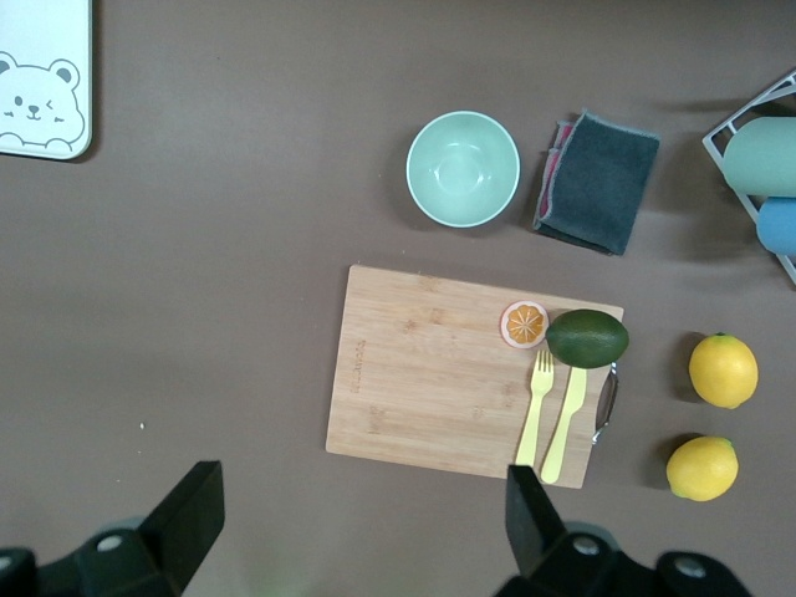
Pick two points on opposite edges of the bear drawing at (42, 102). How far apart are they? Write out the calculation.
Real size ≈ 8.6 cm
Edge pixels: (42, 67), (42, 144)
Apparent size = 144 − 67 = 77 px
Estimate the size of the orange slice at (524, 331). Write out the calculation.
Real size ≈ 5.7 cm
Edge pixels: (524, 301), (524, 348)
Apparent size = 348 − 301 = 47 px
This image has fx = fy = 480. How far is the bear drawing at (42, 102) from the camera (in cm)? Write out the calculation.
Depth = focal length × real size ÷ apparent size = 480 × 8.6 ÷ 77 = 53.6 cm
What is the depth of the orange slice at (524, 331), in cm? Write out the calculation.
Depth = focal length × real size ÷ apparent size = 480 × 5.7 ÷ 47 = 58.2 cm
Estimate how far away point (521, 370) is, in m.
0.582
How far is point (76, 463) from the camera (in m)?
0.627
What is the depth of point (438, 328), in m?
0.576
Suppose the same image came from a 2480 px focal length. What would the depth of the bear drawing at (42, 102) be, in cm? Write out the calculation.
Depth = focal length × real size ÷ apparent size = 2480 × 8.6 ÷ 77 = 277.0 cm
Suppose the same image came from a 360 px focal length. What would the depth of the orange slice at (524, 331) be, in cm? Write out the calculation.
Depth = focal length × real size ÷ apparent size = 360 × 5.7 ÷ 47 = 43.7 cm
